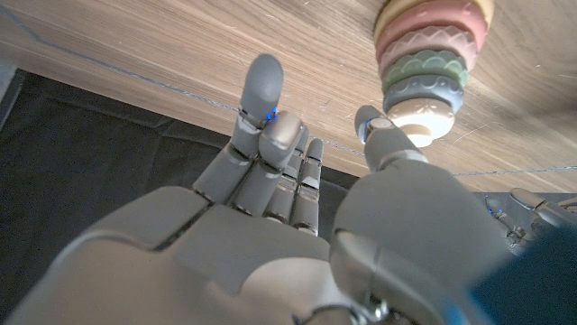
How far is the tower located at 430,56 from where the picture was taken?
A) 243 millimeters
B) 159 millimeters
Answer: B)
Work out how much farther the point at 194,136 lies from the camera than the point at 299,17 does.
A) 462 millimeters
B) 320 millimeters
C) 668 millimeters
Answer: A)
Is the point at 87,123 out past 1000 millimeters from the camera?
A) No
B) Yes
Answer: A)
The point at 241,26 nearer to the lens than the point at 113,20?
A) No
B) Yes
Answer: B)
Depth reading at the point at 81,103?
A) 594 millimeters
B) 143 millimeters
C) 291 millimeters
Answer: A)
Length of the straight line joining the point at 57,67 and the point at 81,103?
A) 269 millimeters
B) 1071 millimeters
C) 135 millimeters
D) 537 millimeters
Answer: C)
